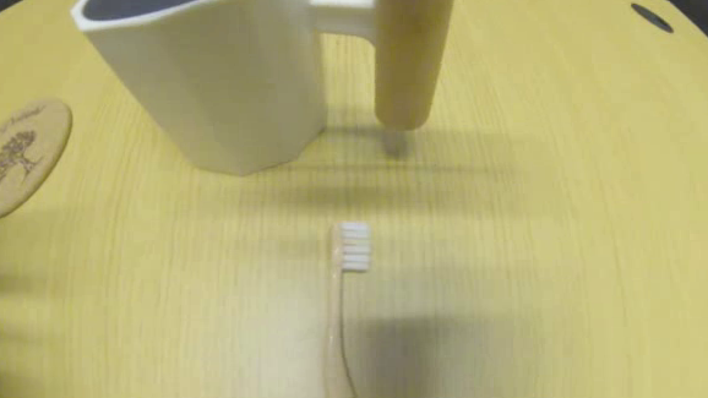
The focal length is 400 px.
Point to the coaster, then give the depth in millimetres. (x=17, y=157), 191 millimeters
distance from camera to the point at (x=479, y=224)? 174 millimeters.
Check whether the distance from the camera to the point at (x=521, y=61) is below 100 millimeters. No.
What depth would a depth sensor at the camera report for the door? This image doesn't seem to have a door in it.
Locate the pale wooden toothbrush and estimate the distance from the camera (millimetres). (x=336, y=367), 140 millimeters
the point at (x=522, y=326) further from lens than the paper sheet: I can't find the paper sheet in this picture.
is there a white cup here Yes.
